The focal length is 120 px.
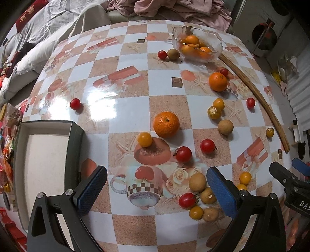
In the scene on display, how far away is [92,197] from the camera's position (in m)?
0.074

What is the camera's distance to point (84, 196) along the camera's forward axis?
6.2cm

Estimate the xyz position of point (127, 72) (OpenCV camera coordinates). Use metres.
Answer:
(-0.058, -0.121, 0.214)

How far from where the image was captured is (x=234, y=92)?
8.23 inches

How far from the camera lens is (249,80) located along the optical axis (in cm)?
21.3

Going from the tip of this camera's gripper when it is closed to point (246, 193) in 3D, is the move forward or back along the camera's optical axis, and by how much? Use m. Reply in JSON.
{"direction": "back", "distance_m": 0.073}

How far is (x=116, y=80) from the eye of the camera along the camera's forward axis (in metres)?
0.207

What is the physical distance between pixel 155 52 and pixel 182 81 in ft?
0.346

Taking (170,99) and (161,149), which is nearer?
(161,149)

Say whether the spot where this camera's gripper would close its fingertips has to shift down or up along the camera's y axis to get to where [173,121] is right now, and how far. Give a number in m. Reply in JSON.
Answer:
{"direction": "up", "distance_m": 0.049}

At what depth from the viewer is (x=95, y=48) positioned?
24.5 centimetres

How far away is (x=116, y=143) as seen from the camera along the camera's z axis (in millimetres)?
173

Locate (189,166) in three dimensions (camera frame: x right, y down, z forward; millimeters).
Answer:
(49, 50, 166)

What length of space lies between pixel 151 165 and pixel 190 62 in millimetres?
230

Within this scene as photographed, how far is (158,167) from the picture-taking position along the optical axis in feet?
0.540

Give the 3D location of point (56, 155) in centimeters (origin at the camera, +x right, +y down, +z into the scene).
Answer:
(-18.2, 4.1, 15.8)

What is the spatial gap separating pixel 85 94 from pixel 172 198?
0.239m

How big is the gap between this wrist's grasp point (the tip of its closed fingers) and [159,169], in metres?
0.038

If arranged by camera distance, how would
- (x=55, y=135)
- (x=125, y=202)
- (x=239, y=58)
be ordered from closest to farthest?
(x=125, y=202)
(x=55, y=135)
(x=239, y=58)

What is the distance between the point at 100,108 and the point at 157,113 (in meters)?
0.100

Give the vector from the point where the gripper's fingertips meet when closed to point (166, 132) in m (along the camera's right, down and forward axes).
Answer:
(0.014, -0.035, 0.024)

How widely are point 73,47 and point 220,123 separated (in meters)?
0.488

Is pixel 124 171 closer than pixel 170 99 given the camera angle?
Yes

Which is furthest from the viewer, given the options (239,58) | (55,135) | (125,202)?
(239,58)

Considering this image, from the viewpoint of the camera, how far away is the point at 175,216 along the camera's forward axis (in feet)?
0.468

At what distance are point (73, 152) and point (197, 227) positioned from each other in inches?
8.75

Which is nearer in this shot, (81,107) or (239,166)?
(239,166)
